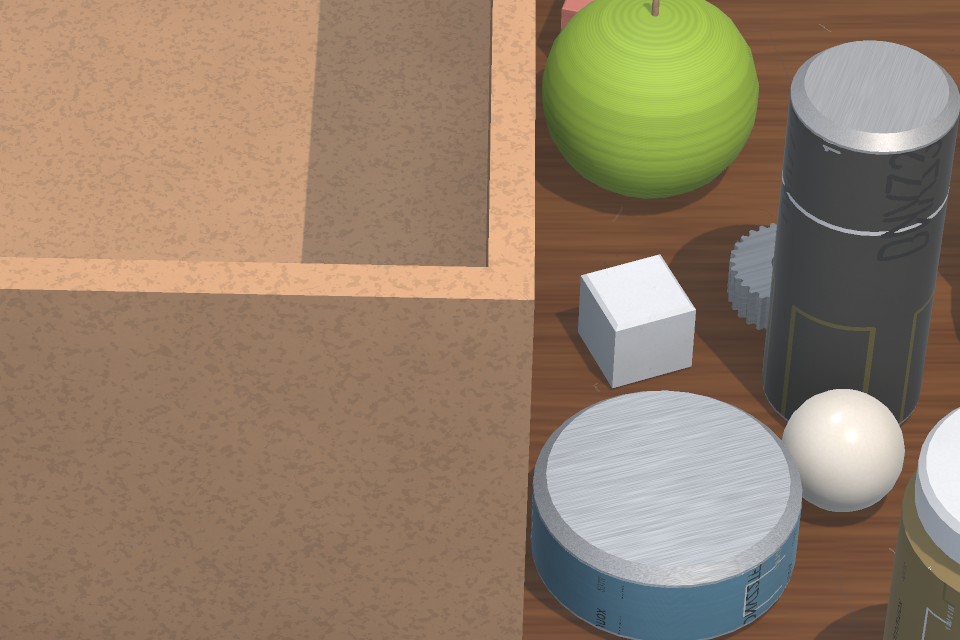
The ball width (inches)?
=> I'd say 1.4 in.
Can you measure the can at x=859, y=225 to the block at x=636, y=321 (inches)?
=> It comes to 4.0 in.
